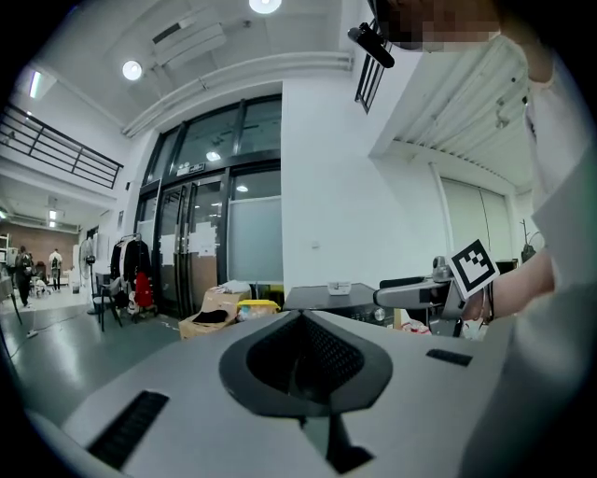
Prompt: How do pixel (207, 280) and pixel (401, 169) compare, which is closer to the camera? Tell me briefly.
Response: Pixel (401, 169), by the look of it.

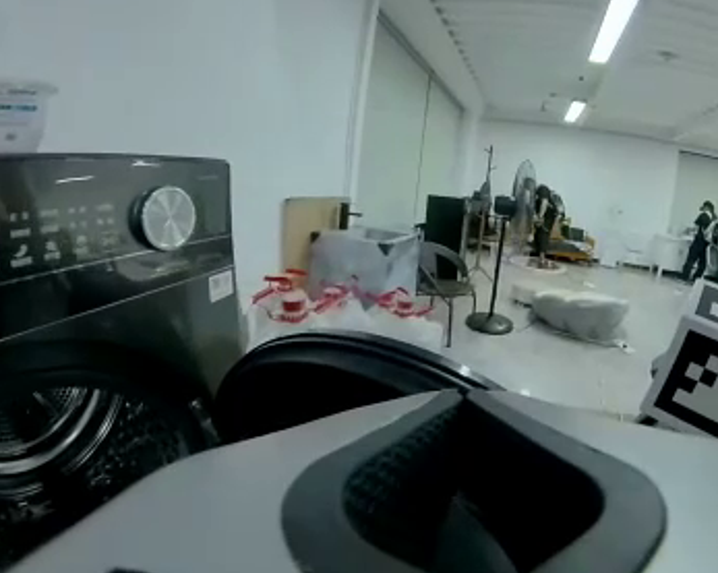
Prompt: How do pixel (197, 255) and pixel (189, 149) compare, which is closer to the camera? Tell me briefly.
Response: Pixel (197, 255), by the look of it.

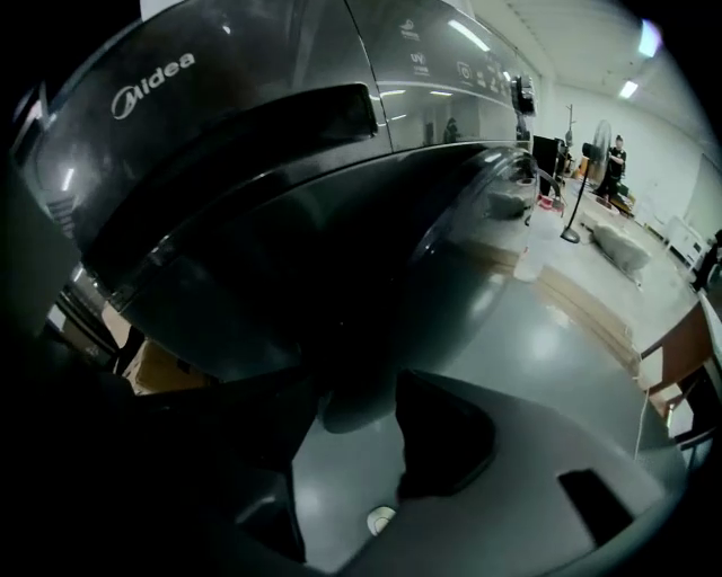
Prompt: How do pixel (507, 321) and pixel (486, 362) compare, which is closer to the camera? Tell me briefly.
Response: Pixel (486, 362), by the look of it.

